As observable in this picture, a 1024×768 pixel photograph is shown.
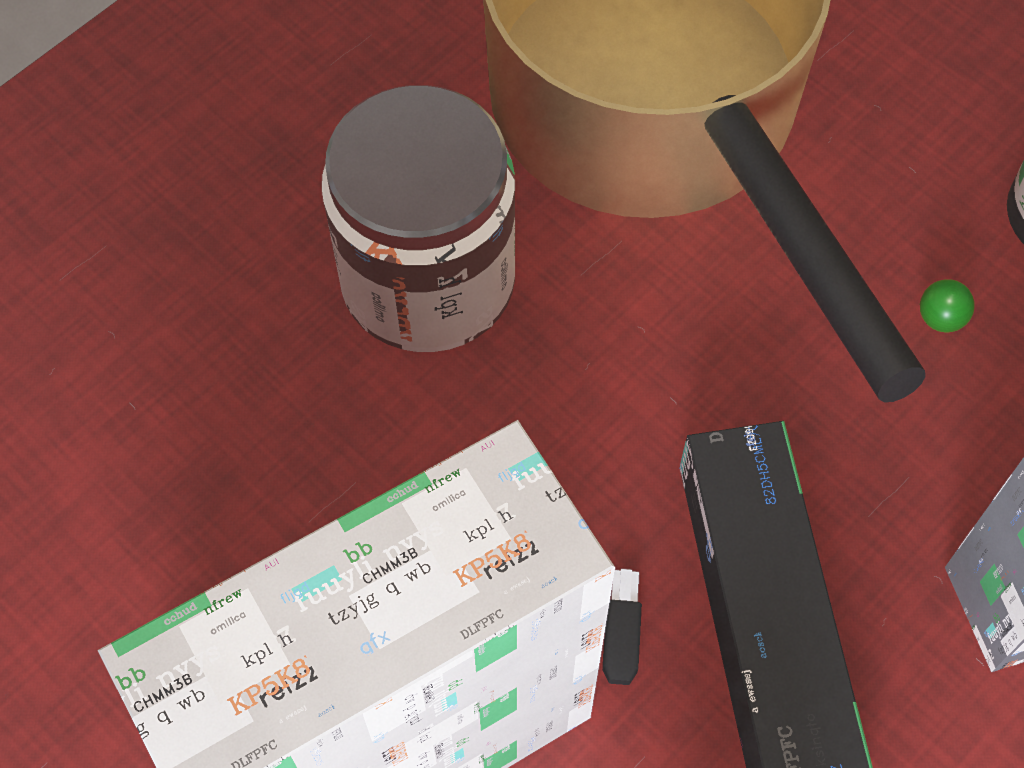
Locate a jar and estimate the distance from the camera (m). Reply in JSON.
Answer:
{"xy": [421, 217], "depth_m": 0.708}

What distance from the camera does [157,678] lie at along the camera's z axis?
52.5 centimetres

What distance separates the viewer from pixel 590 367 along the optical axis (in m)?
0.80

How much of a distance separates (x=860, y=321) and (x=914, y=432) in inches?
5.07

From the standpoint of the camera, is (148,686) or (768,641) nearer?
(148,686)

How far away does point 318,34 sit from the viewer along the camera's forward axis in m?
0.89

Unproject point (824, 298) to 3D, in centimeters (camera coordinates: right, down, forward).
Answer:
(13.3, -3.6, 69.2)

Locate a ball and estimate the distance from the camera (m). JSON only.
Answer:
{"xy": [947, 305], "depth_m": 0.788}

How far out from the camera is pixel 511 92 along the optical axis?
802 millimetres

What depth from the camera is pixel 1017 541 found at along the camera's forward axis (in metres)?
0.67

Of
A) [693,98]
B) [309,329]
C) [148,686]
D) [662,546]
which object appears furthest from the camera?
[693,98]

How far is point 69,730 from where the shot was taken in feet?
2.38

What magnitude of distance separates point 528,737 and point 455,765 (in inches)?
1.74

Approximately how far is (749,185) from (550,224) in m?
0.14

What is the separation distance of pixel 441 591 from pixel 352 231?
9.31 inches

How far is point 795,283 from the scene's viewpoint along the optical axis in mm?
821

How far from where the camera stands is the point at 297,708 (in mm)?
520

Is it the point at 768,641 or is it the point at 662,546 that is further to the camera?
the point at 662,546

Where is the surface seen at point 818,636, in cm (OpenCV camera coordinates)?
(13.2, 10.9, 70.0)
